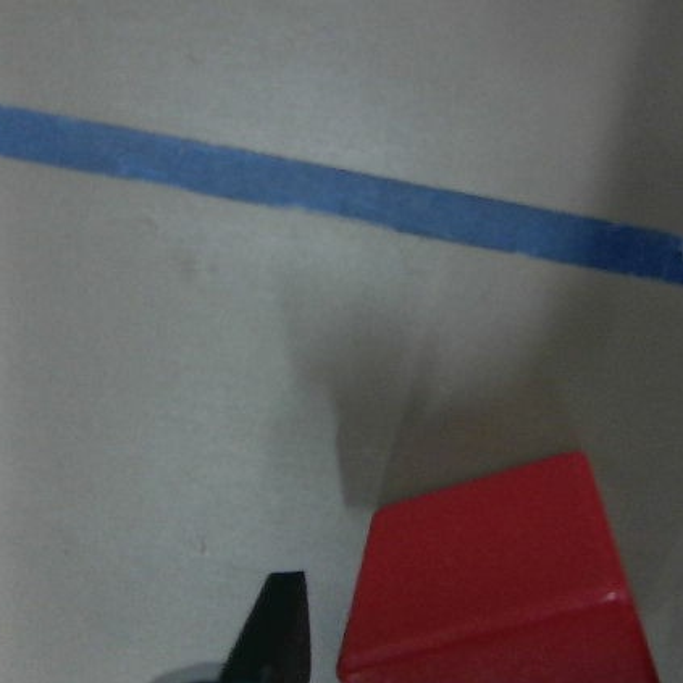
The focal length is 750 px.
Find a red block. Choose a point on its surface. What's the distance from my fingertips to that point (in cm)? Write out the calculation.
Where the fingertips would meet: pixel (501, 594), depth ≈ 16.0 cm
Red block: pixel (494, 604), depth ≈ 12.2 cm
Ahead = object depth - fingertip depth = 12.2 - 16.0 = -3.8 cm
Right of the fingertips ≈ -0.4 cm
Down from the fingertips ≈ -1.2 cm
Distance = √(ahead² + right² + down²) = √((-3.8)² + (-0.4)² + (-1.2)²) = 4.0 cm
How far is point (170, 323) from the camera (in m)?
0.15
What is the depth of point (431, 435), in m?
0.16
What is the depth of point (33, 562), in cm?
17.1
